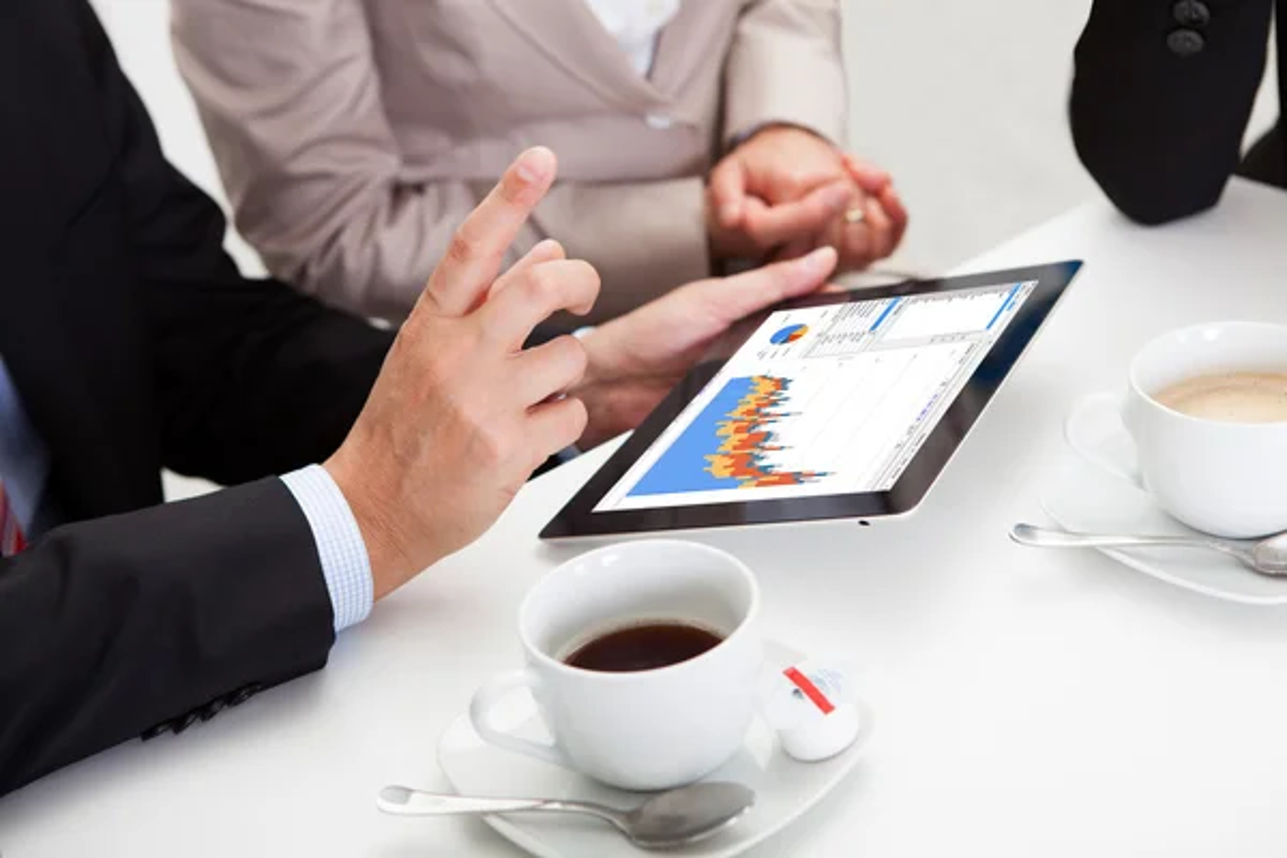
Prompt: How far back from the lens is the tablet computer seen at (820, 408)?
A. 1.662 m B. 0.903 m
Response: B

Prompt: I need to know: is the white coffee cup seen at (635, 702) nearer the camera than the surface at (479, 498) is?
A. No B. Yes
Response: B

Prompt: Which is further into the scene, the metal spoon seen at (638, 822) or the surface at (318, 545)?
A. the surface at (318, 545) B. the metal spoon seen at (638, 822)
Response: A

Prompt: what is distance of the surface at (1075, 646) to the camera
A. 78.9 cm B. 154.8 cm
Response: A

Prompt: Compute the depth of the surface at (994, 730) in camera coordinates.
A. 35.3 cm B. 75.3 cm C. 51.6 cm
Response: B

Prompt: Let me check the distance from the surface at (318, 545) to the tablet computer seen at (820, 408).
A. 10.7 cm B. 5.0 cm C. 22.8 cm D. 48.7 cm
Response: C

